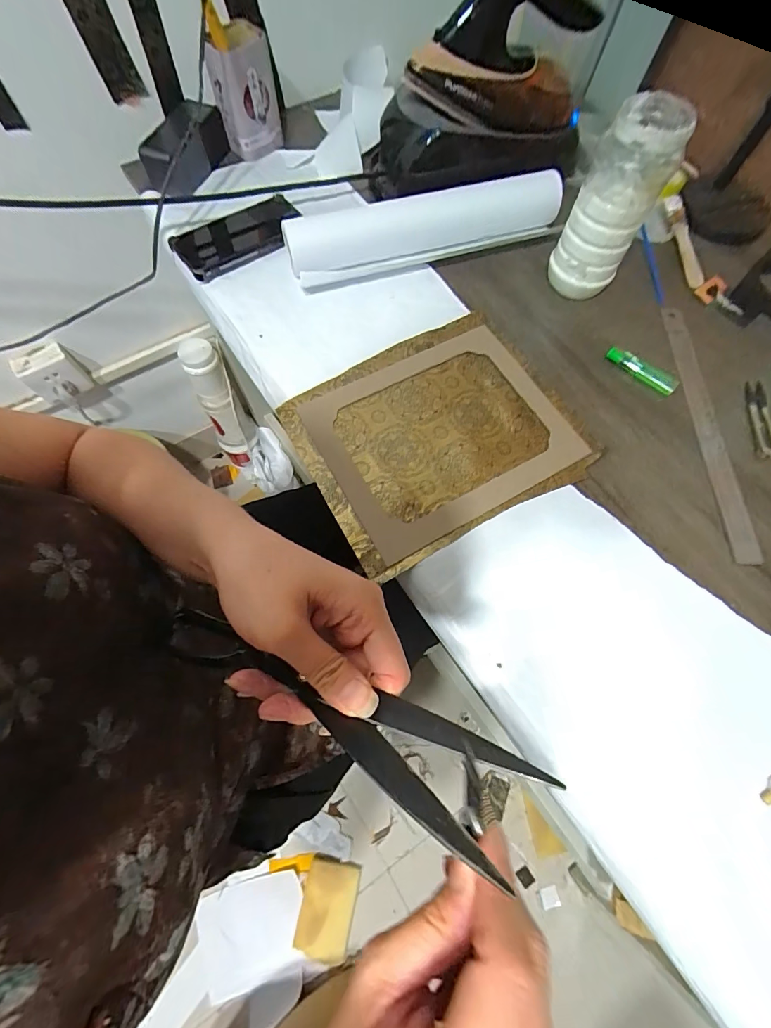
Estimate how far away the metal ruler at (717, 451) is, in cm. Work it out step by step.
Opposite edges: (663, 305), (751, 565)
Real size ≈ 29.6 cm
Size in the image = √((751 − 663)² + (565 − 305)²) = 274 px
Focal length ≈ 410 px
Depth = focal length × real size ÷ size in the image = 410 × 29.6 ÷ 274 = 44.3 cm
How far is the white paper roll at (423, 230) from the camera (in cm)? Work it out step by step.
Opposite edges: (289, 257), (562, 202)
Real size ≈ 34.8 cm
Size in the image = √((562 − 289)² + (257 − 202)²) = 278 px
Depth = focal length × real size ÷ size in the image = 410 × 34.8 ÷ 278 = 51.3 cm
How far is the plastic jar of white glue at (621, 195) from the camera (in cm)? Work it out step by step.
Opposite edges: (674, 95), (558, 293)
Real size ≈ 25.4 cm
Size in the image = √((674 − 558)² + (293 − 95)²) = 229 px
Depth = focal length × real size ÷ size in the image = 410 × 25.4 ÷ 229 = 45.5 cm
